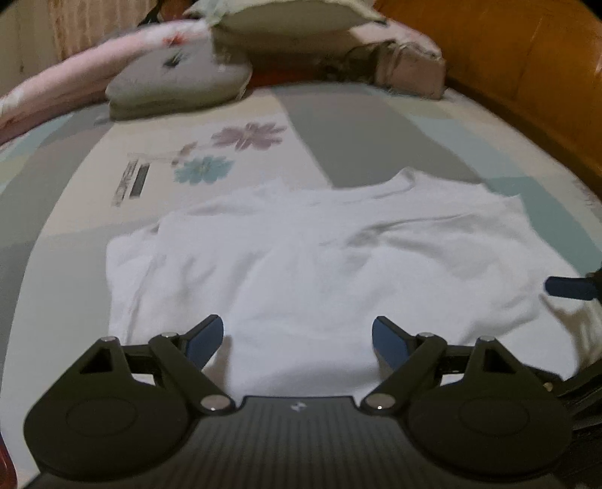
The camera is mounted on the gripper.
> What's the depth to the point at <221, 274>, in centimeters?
18.5
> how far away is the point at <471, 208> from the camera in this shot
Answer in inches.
9.6
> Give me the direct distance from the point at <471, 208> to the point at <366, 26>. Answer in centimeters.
76.7
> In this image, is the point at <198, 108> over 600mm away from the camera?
no
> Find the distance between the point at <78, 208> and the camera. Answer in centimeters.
25.5
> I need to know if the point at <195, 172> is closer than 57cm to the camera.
yes
